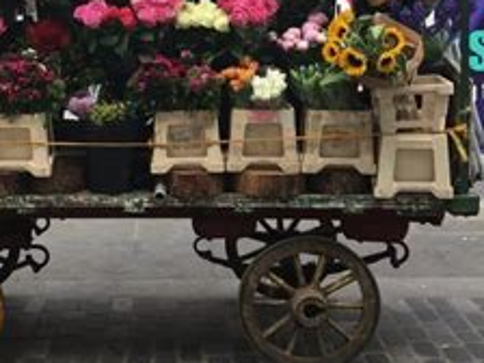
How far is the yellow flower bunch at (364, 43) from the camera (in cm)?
430.1
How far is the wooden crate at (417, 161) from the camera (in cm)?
454.3
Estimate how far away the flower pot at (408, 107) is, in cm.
452.7
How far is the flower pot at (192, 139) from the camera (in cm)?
458.6
